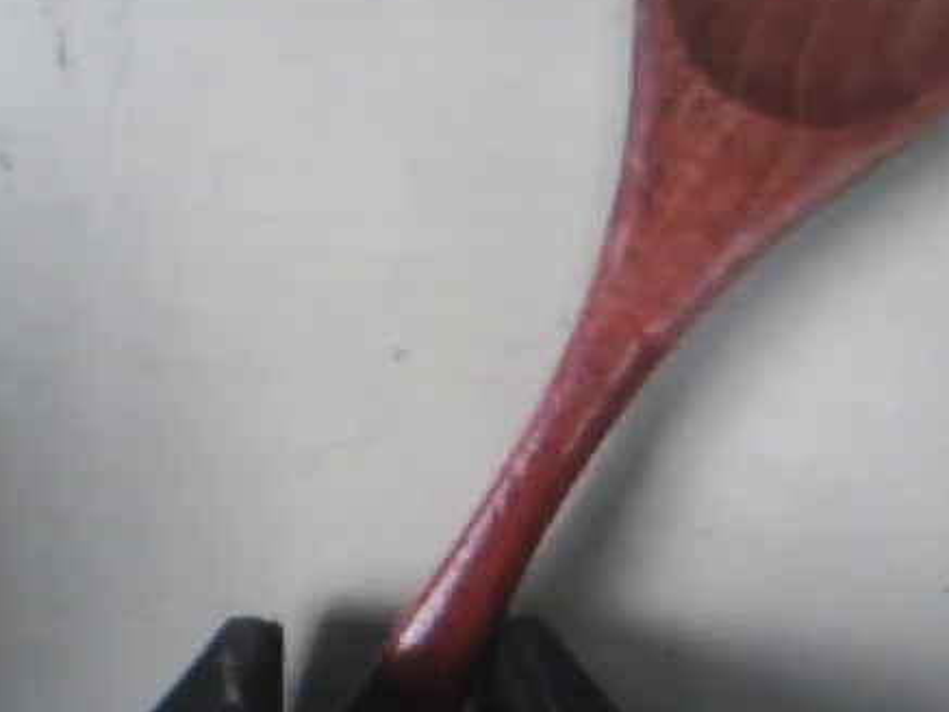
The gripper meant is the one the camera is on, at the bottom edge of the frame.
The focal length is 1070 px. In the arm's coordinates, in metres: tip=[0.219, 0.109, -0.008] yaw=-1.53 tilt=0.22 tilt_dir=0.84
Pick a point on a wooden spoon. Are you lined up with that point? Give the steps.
Wooden spoon: pixel (798, 53)
Spot straight below the gripper: (392, 693)
Error right in the image ~ 0.037 m
Error up in the image ~ 0.069 m
Image right, in the arm's axes = (cos(yaw), sin(yaw)) = (cos(-1.53), sin(-1.53)) = (0.041, -0.999)
Image up, in the arm's axes = (-sin(yaw), cos(yaw)) = (0.999, 0.041)
Move = error right * image right + error up * image up = 0.037 * (0.041, -0.999) + 0.069 * (0.999, 0.041) = (0.070, -0.034) m
New position = tip + move = (0.219, 0.109) + (0.070, -0.034) = (0.289, 0.075) m
Length of the move = sqrt(0.070**2 + (-0.034)**2) = 0.078 m
Lined up (within 0.02 m)? 0.078 >= 0.02, so no
